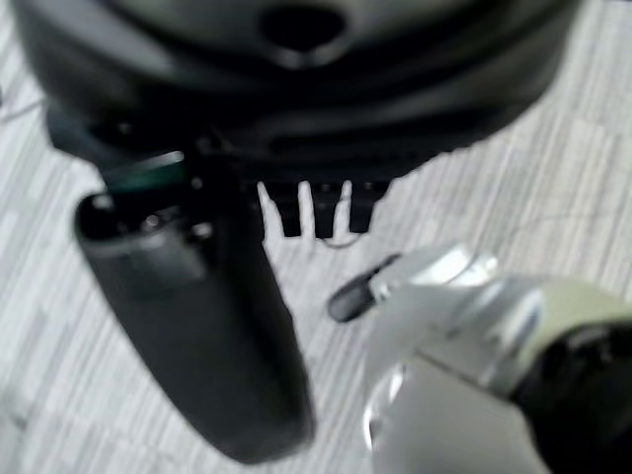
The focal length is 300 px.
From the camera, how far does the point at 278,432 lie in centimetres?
15.3

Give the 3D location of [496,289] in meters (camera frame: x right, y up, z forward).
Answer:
(0.110, -0.026, 0.182)

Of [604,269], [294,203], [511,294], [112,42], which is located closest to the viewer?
[112,42]

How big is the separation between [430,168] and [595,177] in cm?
34.9

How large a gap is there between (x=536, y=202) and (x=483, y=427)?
653 mm

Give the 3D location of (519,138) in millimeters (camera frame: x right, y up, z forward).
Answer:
(433, 230, 632)

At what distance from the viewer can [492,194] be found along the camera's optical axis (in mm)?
624

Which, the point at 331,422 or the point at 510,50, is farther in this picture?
the point at 331,422

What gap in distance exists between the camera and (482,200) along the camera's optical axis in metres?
0.62

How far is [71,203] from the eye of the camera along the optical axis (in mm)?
655

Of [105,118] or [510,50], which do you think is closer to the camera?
[510,50]

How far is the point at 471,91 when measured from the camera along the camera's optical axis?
2.19 inches

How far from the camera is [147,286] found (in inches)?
4.25

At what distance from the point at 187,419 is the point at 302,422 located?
58 millimetres

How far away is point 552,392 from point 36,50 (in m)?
0.19

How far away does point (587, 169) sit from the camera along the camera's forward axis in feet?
2.05

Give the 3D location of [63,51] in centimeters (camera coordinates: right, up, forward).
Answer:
(-5.0, 3.9, 5.8)

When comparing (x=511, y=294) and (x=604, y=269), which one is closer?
(x=511, y=294)

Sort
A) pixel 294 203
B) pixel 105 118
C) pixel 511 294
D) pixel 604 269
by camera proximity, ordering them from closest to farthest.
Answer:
pixel 105 118
pixel 294 203
pixel 511 294
pixel 604 269

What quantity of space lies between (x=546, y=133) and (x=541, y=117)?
0.04m

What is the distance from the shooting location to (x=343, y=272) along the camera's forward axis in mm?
616

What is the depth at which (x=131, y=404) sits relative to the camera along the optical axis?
2.032ft

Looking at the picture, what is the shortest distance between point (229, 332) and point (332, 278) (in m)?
0.50
